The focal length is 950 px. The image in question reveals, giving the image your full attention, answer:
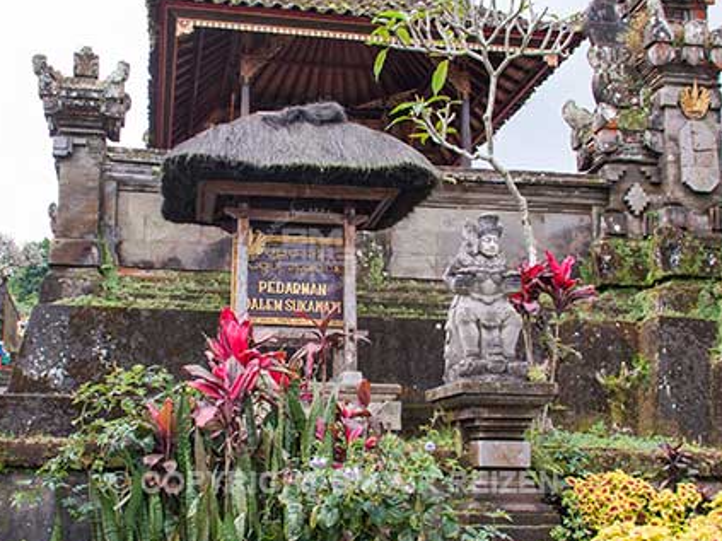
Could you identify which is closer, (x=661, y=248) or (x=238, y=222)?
(x=238, y=222)

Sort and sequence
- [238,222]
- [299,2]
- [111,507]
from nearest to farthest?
[111,507] < [238,222] < [299,2]

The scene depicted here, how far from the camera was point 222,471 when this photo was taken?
465 cm

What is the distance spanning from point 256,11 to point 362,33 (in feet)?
4.13

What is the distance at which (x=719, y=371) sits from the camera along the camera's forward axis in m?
8.79

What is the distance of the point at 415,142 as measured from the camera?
1393 centimetres

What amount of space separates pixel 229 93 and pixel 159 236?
446 centimetres

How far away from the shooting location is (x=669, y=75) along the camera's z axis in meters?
10.2

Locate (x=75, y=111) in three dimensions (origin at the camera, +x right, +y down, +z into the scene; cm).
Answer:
(-279, -155, 916)

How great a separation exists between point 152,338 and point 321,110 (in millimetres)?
2596

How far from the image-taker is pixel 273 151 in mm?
7159

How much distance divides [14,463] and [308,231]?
309cm

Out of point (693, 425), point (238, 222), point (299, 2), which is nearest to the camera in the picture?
point (238, 222)

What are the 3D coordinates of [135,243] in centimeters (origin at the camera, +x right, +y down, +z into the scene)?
(-225, -27, 943)

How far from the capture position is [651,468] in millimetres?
5795

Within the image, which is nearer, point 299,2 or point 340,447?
point 340,447

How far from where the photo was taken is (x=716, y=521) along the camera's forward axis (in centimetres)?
465

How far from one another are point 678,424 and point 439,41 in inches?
206

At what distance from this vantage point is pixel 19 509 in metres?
5.12

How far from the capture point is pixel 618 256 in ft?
32.6

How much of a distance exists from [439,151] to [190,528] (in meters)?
10.4

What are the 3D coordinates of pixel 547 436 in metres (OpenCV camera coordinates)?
(1.19, 1.06, 6.20)

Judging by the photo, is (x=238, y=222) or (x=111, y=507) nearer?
(x=111, y=507)
